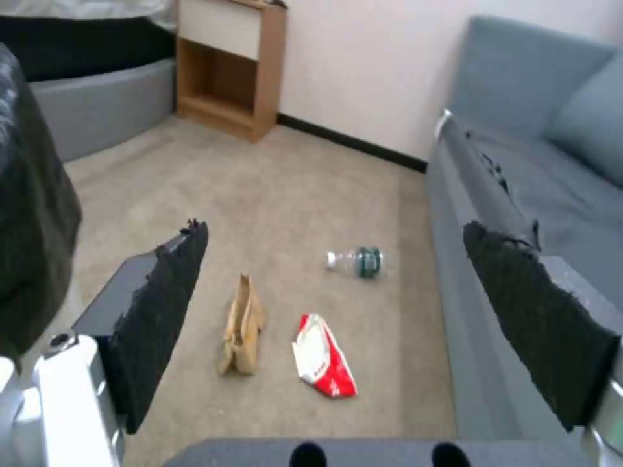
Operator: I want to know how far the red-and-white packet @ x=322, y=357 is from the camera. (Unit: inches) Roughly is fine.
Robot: 25
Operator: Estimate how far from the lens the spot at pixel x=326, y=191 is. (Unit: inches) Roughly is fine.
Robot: 49
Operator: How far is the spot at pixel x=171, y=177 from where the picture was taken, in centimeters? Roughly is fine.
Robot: 108
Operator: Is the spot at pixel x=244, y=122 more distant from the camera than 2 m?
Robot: no
